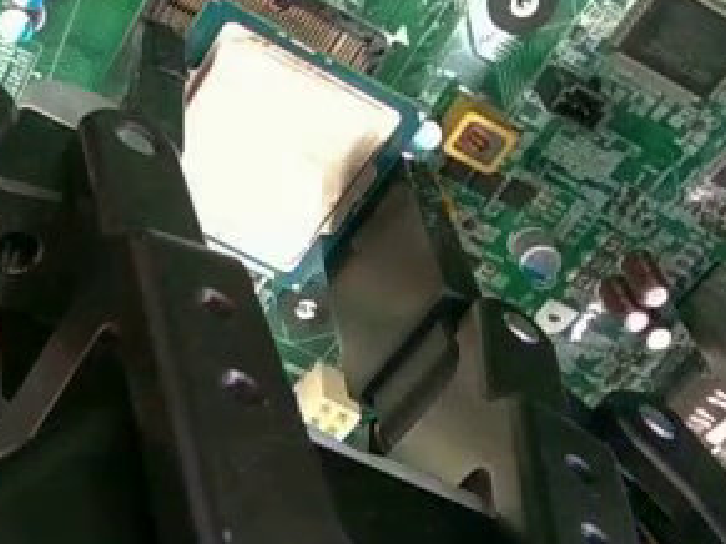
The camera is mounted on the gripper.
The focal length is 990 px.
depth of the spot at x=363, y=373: 5.6 in.
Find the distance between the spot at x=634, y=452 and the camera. 4.9 in.
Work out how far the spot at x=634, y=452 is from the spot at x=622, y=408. 0.3 in.
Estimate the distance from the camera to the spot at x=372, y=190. 6.3 in.
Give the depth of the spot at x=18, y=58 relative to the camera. 6.8 in.
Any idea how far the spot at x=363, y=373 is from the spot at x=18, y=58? 3.5 in.
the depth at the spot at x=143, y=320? 3.2 in.
